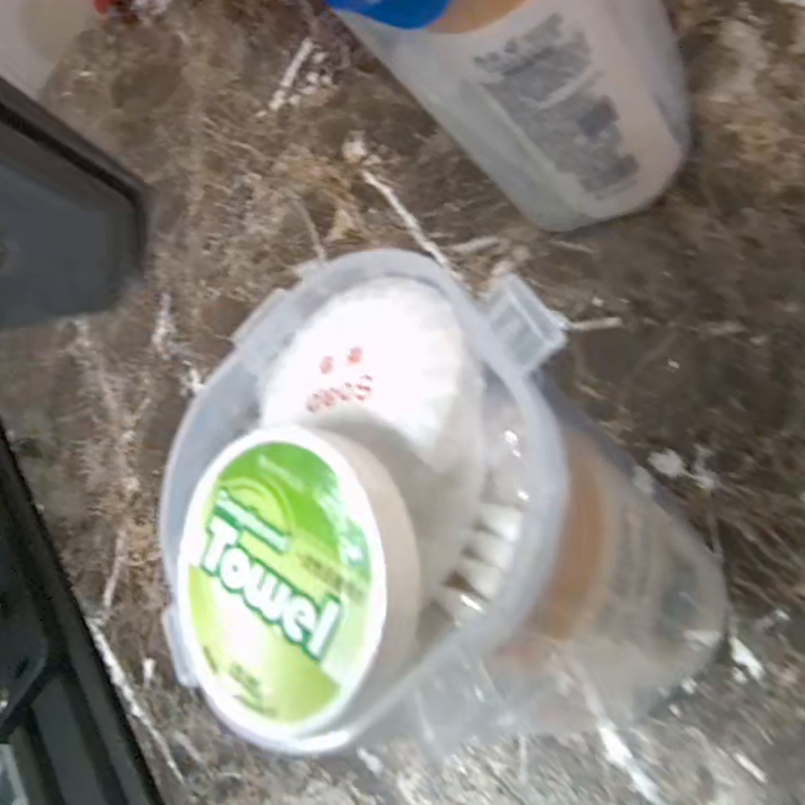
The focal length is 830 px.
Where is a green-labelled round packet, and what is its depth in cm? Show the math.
Position in the image: (301, 566)
Edge pixels: (255, 431), (337, 718)
Size in pixels = sqrt((337 - 255)^2 + (718 - 431)^2) = 298 px
True size ≈ 4.4 cm
Depth = focal length * true size / size in pixels = 830 * 4.4 / 298 = 12.3 cm
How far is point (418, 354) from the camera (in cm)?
13.9
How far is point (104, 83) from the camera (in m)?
0.518
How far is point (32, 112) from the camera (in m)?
0.125
